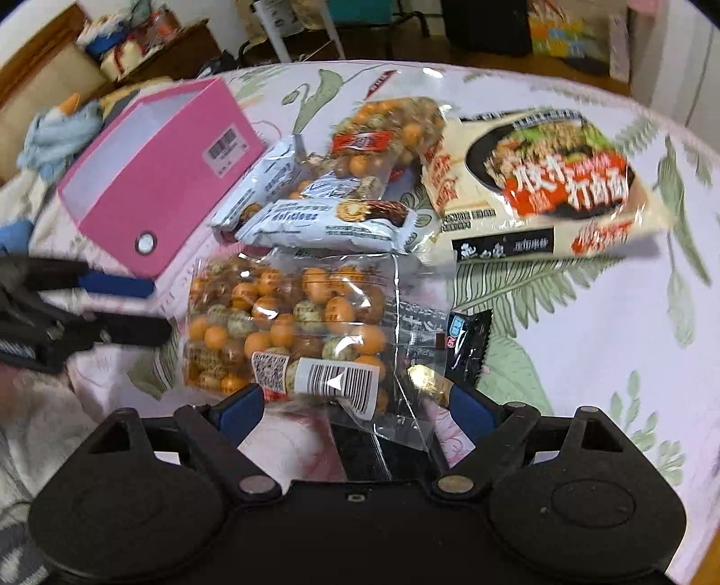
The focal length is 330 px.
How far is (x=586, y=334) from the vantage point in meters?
0.169

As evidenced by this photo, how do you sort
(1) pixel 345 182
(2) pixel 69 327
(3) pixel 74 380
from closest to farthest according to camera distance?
(2) pixel 69 327
(1) pixel 345 182
(3) pixel 74 380

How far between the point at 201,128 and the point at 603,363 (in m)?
0.383

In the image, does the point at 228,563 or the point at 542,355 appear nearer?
the point at 228,563

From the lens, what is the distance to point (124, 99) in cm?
81.5

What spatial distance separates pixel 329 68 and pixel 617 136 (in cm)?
41.7

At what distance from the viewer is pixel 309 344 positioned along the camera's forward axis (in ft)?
0.536

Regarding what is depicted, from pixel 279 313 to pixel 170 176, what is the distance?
0.694 ft

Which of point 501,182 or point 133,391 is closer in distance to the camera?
point 501,182

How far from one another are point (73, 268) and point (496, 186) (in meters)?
0.282

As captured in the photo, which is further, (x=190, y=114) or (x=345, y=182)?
(x=190, y=114)

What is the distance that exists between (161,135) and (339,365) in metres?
0.268

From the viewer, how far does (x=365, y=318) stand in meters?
0.164

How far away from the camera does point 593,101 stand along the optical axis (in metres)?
0.251

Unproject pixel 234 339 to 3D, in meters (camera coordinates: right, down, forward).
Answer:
(-0.068, 0.015, 0.181)

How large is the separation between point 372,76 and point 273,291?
361mm

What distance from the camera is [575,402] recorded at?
0.512 feet

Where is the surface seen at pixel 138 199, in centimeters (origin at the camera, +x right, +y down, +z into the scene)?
(-20.2, -10.6, 25.4)

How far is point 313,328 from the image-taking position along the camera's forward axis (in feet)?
0.547

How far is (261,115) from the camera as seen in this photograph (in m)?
0.392

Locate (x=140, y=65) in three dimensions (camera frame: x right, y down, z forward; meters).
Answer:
(-0.859, -0.987, 0.853)

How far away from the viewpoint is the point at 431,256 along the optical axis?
0.644ft

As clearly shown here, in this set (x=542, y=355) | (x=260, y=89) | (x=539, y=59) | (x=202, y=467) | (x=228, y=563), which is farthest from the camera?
(x=539, y=59)
